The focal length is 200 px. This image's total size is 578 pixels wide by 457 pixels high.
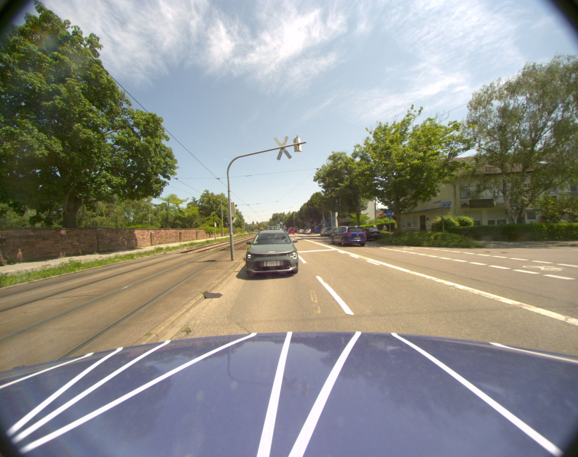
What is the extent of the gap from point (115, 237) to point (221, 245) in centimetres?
1079

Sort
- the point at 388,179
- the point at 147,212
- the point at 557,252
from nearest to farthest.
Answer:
the point at 557,252 < the point at 388,179 < the point at 147,212

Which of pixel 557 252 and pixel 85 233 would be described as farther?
pixel 85 233

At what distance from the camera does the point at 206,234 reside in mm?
43336

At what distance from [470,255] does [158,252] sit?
66.8 feet

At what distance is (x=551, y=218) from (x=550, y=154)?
915cm

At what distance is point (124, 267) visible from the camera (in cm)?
1054

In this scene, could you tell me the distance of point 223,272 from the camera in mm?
8018

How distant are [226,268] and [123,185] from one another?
13259 mm

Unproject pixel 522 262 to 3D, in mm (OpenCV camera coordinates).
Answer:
(9596, 1301, 8388)

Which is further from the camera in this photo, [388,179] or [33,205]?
[388,179]

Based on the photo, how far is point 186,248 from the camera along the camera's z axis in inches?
800

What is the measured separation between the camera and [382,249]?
14.5 metres

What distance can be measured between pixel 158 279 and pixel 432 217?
29.1 m

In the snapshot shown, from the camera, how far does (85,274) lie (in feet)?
29.1

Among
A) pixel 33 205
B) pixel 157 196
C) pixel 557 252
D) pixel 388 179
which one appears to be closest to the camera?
pixel 557 252

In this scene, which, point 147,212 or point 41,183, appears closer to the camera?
point 41,183

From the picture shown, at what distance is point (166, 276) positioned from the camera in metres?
7.94

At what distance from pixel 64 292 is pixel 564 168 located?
89.4 ft

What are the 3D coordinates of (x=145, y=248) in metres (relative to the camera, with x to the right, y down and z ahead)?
(-15.15, 1.86, 21.21)

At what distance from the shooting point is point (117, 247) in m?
18.7

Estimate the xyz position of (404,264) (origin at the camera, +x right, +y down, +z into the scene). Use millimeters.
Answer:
(4789, 1408, 8513)

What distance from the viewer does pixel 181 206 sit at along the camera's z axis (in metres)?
64.2
